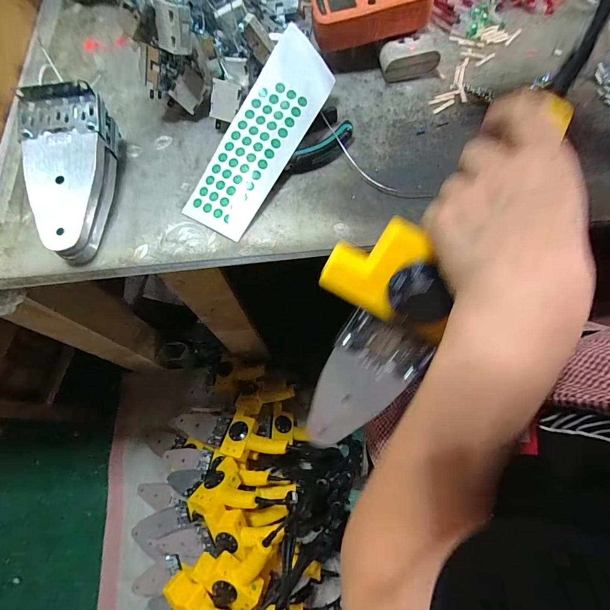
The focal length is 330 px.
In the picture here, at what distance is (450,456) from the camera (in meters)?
0.18

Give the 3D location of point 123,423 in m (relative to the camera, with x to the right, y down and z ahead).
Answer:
(-0.550, 0.363, 0.993)

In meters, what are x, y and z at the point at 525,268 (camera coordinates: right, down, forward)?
(0.109, -0.017, 0.166)

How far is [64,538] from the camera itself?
0.91m

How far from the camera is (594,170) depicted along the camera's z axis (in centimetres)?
35.4

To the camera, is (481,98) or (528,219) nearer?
(528,219)

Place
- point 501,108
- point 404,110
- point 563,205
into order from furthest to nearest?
point 404,110 > point 501,108 > point 563,205

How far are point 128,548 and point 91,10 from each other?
3.764 feet

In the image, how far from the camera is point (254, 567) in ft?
1.93

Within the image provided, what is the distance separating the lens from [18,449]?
3.193 ft

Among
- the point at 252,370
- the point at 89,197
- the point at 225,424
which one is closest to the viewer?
the point at 89,197

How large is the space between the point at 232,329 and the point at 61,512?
0.76 m

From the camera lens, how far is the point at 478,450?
0.566 feet

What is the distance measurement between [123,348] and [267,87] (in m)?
0.71

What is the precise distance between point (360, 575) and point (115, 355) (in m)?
0.85

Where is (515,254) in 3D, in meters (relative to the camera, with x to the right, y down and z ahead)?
(0.105, -0.025, 0.169)

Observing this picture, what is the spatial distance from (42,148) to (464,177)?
1.213ft

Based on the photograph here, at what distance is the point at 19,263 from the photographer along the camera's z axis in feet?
1.06

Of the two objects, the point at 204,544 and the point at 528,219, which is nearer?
the point at 528,219

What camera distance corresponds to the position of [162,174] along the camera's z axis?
366 millimetres

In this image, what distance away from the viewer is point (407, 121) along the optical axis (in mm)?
386

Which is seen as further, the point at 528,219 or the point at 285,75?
the point at 285,75

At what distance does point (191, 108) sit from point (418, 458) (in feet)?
1.34
